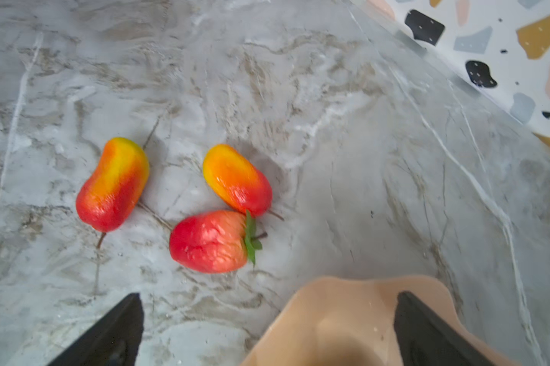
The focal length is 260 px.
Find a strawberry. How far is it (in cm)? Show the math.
Pixel: (212, 244)
Edge pixels: (170, 254), (254, 233)
Span in the image = √((254 − 170)² + (254 − 233)²) = 87 px
Physical span ≈ 7.6 cm
Distance = focal length × physical span / span in the image = 260 × 7.6 / 87 = 22.7 cm
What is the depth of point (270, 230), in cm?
26.3
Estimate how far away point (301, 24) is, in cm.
35.2
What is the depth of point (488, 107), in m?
0.35
